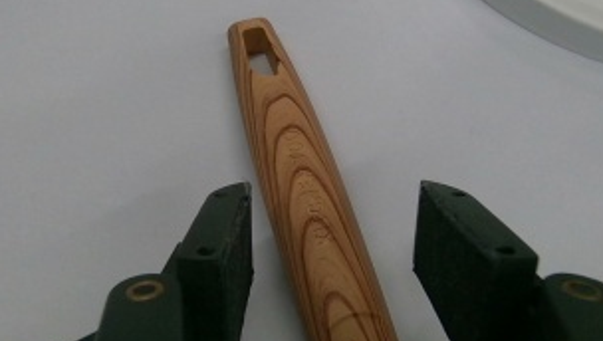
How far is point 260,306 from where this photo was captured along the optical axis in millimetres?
119

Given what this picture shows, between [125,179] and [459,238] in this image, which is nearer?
[459,238]

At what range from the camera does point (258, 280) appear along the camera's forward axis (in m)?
0.122

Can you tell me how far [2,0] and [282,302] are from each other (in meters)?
0.153

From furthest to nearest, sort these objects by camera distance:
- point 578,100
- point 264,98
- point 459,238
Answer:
point 578,100, point 264,98, point 459,238

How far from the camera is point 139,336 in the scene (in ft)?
0.184

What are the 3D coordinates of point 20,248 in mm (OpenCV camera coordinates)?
(-83, 23, 123)

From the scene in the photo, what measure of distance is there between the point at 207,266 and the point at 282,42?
109 mm

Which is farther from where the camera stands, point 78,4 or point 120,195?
point 78,4

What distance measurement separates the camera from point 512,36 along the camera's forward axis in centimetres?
16.5

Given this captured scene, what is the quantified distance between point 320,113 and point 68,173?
0.273 feet

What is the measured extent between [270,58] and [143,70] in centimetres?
4.5

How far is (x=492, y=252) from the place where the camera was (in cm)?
7.0

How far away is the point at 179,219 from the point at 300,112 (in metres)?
0.048

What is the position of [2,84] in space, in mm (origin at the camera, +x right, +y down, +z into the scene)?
(-103, -30, 146)

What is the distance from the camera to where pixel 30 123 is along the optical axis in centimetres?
14.0

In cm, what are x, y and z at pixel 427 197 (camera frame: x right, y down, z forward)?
(2.7, 0.6, 9.2)

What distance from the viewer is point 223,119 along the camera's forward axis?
0.471 feet

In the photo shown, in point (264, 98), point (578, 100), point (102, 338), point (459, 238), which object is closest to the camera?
point (102, 338)

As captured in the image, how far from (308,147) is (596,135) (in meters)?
0.102

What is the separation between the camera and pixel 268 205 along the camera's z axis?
0.391 feet

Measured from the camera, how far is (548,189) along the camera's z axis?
139 millimetres

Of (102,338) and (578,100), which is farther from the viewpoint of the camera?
(578,100)
